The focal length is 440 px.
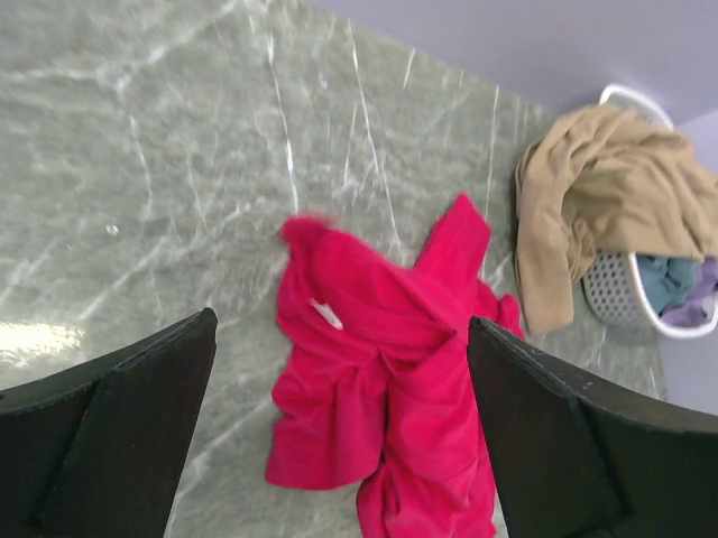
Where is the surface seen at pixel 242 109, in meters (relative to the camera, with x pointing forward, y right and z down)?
(0.390, -0.102, -0.145)

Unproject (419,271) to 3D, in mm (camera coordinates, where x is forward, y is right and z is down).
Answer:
(434, 61, 0)

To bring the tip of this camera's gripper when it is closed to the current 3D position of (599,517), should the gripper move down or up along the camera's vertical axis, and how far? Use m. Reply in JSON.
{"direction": "down", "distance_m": 0.022}

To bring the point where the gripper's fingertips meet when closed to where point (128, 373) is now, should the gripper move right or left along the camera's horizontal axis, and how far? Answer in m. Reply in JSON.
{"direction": "left", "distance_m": 0.043}

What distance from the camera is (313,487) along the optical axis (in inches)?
13.45

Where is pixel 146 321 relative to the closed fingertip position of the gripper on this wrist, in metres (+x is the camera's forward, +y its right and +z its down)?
(0.164, -0.146, 0.018)

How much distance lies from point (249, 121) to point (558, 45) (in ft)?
1.34

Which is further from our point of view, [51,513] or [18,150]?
[18,150]

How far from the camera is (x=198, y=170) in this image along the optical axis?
0.36 metres

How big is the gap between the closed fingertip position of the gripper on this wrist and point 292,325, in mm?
215

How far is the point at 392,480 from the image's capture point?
35.8cm

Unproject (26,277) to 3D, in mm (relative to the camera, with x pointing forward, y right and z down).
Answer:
(281, -215, 4)

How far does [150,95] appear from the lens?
0.35m

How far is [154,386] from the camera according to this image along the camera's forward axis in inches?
4.14

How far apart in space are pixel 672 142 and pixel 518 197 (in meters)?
0.19

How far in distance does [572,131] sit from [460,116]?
0.13 metres

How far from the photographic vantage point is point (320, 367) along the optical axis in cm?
35.1

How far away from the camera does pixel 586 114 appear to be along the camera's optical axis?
20.72 inches

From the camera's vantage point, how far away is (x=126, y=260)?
1.034ft

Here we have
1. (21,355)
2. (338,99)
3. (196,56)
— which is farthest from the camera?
(338,99)

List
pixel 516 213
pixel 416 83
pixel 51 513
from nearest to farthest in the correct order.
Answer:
pixel 51 513, pixel 416 83, pixel 516 213

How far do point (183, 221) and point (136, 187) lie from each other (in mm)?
41

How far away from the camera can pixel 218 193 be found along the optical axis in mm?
362

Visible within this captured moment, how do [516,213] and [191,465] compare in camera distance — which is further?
[516,213]

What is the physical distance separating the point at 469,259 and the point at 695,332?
0.36 metres

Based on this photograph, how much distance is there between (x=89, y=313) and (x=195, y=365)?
0.695 ft

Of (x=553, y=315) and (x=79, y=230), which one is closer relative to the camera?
(x=79, y=230)
